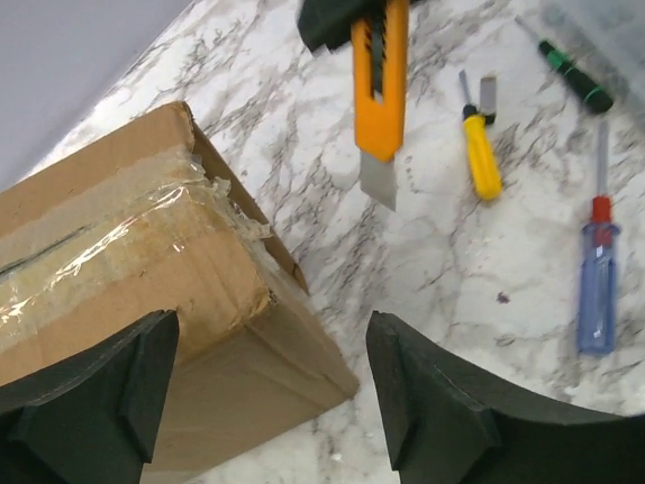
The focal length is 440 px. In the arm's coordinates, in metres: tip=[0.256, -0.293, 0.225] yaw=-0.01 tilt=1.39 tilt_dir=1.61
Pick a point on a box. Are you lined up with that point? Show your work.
Box: at (128, 230)
Where the gripper would land, going straight down: (360, 425)
Gap right in the image ~ -0.058 m
Gap up in the image ~ 0.041 m
Image right, in the arm's axes = (cos(yaw), sin(yaw)) = (cos(-0.01), sin(-0.01)) = (1.000, -0.010)
Image up, in the arm's axes = (-sin(yaw), cos(yaw)) = (0.010, 1.000)
Move = gap right * image right + gap up * image up = -0.058 * (1.000, -0.010) + 0.041 * (0.010, 1.000) = (-0.058, 0.042) m
Goal = tip + move = (0.256, -0.293) + (-0.058, 0.042) = (0.198, -0.251) m
Length of the move = sqrt((-0.058)**2 + 0.042**2) = 0.072 m
Lined up (within 0.02 m)? 0.072 >= 0.02, so no
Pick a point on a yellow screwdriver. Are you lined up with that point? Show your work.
Yellow screwdriver: at (483, 166)
Where the gripper would land, going straight down: (360, 425)
Gap right in the image ~ 0.123 m
Gap up in the image ~ 0.196 m
Image right, in the arm's axes = (cos(yaw), sin(yaw)) = (cos(-0.01), sin(-0.01)) = (1.000, -0.010)
Image up, in the arm's axes = (-sin(yaw), cos(yaw)) = (0.010, 1.000)
Move = gap right * image right + gap up * image up = 0.123 * (1.000, -0.010) + 0.196 * (0.010, 1.000) = (0.125, 0.195) m
Goal = tip + move = (0.256, -0.293) + (0.125, 0.195) = (0.381, -0.098) m
Length of the move = sqrt(0.125**2 + 0.195**2) = 0.232 m
Lined up (within 0.02 m)? 0.232 >= 0.02, so no
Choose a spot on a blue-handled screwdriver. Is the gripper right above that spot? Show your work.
Blue-handled screwdriver: at (598, 279)
Where the gripper would land, going straight down: (360, 425)
Gap right in the image ~ 0.176 m
Gap up in the image ~ 0.084 m
Image right, in the arm's axes = (cos(yaw), sin(yaw)) = (cos(-0.01), sin(-0.01)) = (1.000, -0.010)
Image up, in the arm's axes = (-sin(yaw), cos(yaw)) = (0.010, 1.000)
Move = gap right * image right + gap up * image up = 0.176 * (1.000, -0.010) + 0.084 * (0.010, 1.000) = (0.177, 0.082) m
Goal = tip + move = (0.256, -0.293) + (0.177, 0.082) = (0.433, -0.211) m
Length of the move = sqrt(0.177**2 + 0.082**2) = 0.195 m
Lined up (within 0.02 m)? 0.195 >= 0.02, so no
